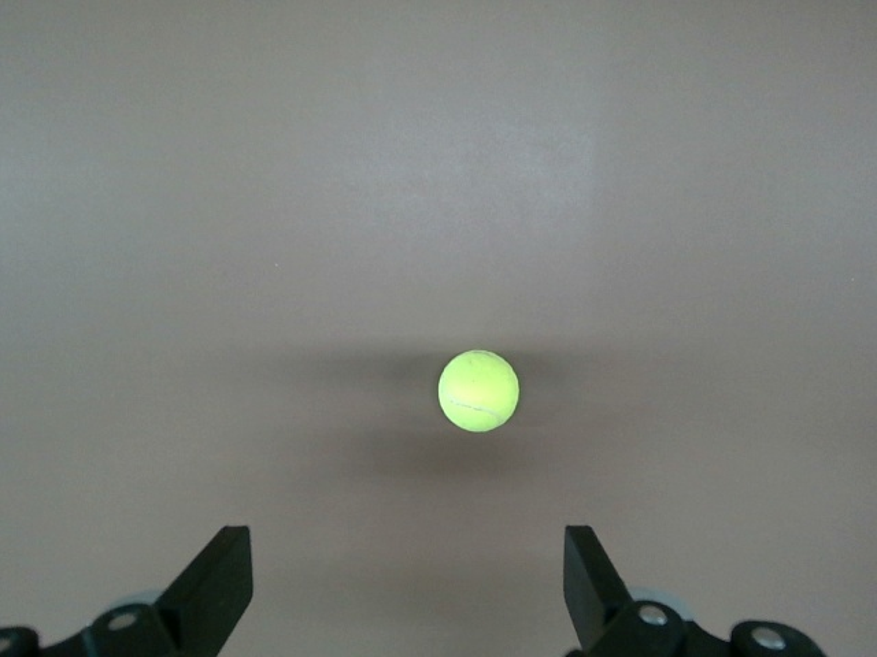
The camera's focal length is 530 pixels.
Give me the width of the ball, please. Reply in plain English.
0.066 metres or so.
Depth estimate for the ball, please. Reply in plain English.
0.414 metres, roughly.
